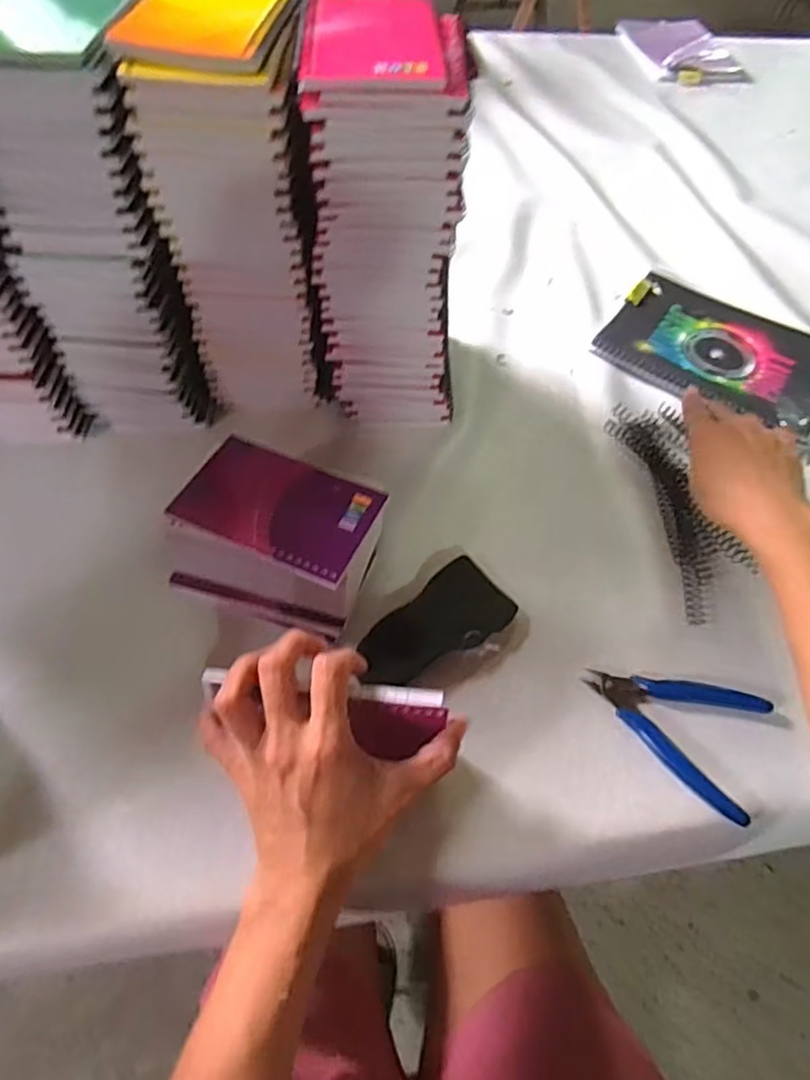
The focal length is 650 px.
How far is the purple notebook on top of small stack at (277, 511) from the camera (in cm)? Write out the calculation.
Edge pixels: (193, 476), (362, 542)
Physical span ≈ 12.6 cm
Apparent span = sqrt((362 - 193)^2 + (542 - 476)^2) = 181 px
Distance = focal length * physical span / apparent span = 650 * 12.6 / 181 = 45.2 cm
